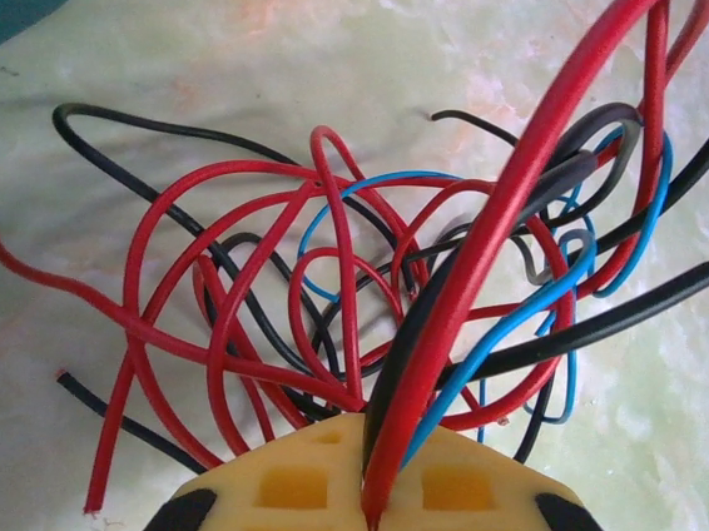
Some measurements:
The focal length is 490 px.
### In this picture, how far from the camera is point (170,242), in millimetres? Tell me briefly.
It's roughly 157 millimetres from the lens.

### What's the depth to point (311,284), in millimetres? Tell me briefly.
174 millimetres from the camera.

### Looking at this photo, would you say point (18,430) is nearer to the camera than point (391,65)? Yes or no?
yes

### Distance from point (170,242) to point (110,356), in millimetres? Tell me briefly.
roughly 38 millimetres

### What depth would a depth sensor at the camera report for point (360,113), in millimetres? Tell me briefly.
Estimated at 200 millimetres.

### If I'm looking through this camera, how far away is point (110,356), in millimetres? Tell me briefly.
It's roughly 143 millimetres from the lens.

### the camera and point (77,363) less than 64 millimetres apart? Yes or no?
no

